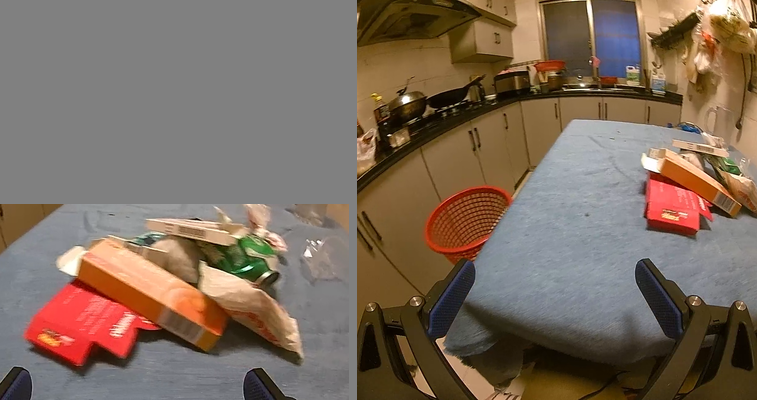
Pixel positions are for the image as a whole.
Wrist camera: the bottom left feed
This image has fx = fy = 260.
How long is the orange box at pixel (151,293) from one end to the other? It comes to about 15.6 cm.
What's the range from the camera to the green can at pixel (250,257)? That's 27.3 cm.
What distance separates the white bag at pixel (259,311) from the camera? It's 21.6 cm away.
